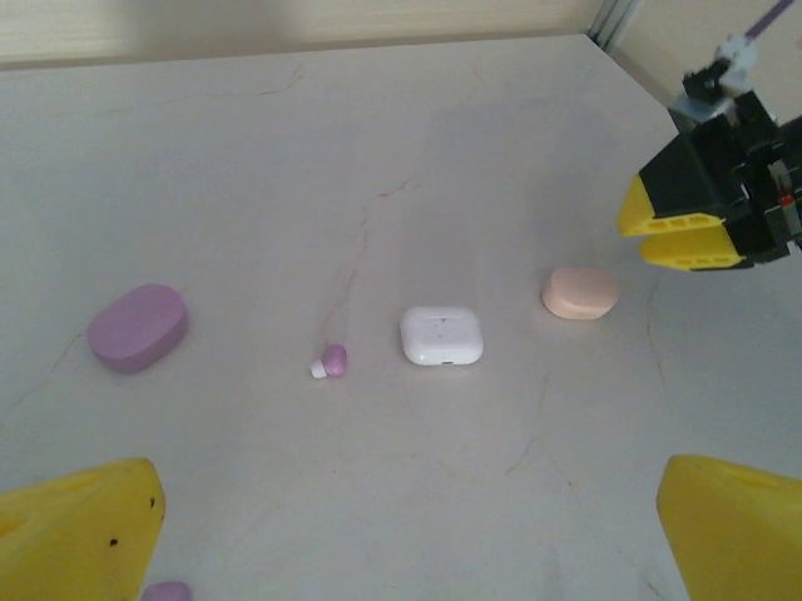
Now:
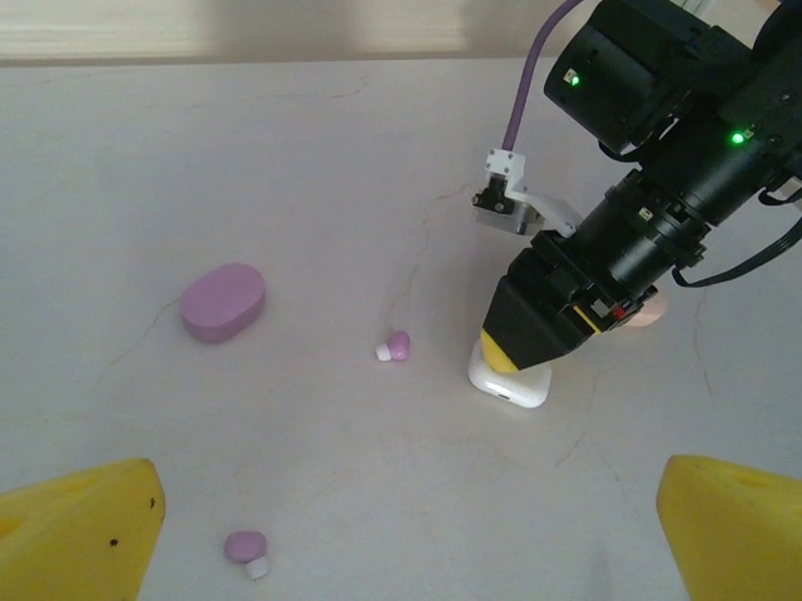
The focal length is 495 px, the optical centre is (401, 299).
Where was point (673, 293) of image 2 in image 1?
[624, 282]
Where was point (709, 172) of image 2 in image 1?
moved
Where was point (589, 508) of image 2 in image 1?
[540, 520]
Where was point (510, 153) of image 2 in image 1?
moved
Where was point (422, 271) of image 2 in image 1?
[361, 276]
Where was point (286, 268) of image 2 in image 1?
[211, 284]
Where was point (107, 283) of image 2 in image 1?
[7, 315]
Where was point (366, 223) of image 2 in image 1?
[299, 229]
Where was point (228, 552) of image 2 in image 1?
out of view
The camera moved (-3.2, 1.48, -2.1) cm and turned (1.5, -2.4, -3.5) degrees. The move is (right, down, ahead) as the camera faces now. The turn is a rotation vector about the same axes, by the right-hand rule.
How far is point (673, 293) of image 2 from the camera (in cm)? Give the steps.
Same point in image 1: (624, 282)
Lens distortion: small
With the camera's turn undone = (624, 282) rotated by (-1.5, 2.4, 3.5) degrees = (650, 309)
Disparity in x = 650 - 673 = -23 px
Pixels from centre = 650 - 401 = 249 px
Depth = (focal length * move right - pixels from centre * move ahead) / disparity = (495 * (-3.2) - 249 * (-2.1)) / (-23) = (-1584 - (-522.9)) / (-23) = -1061.1 / (-23) = 46.1 cm
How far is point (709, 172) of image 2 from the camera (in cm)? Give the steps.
Same point in image 1: it moved, so can't triangulate
Estimated depth ~ 24.8 cm
